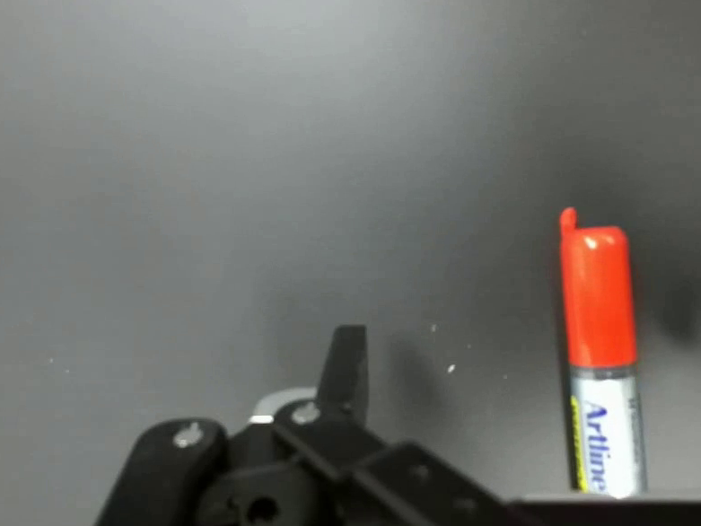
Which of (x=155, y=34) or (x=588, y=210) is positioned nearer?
(x=588, y=210)

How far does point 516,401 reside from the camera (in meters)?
0.192

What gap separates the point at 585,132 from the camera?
18.2cm

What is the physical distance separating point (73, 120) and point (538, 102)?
0.140m

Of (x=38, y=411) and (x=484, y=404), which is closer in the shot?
(x=484, y=404)

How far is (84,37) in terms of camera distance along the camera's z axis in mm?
209

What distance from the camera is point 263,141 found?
0.660ft

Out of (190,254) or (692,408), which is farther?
(190,254)

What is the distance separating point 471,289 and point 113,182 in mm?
114

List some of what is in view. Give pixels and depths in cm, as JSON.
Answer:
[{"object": "pen", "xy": [603, 357], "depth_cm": 17.0}]

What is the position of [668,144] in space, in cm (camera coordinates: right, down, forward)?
(8.9, -3.4, 17.8)

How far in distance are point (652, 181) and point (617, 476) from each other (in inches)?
3.25

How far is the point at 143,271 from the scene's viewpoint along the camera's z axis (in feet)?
0.695

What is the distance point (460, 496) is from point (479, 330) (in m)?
0.110

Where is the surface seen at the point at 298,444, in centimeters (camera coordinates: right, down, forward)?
(-0.8, 3.0, 10.8)

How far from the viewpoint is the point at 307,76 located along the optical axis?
7.75 inches

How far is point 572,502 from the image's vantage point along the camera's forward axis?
3.66 inches

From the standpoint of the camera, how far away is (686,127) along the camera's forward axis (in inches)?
6.94
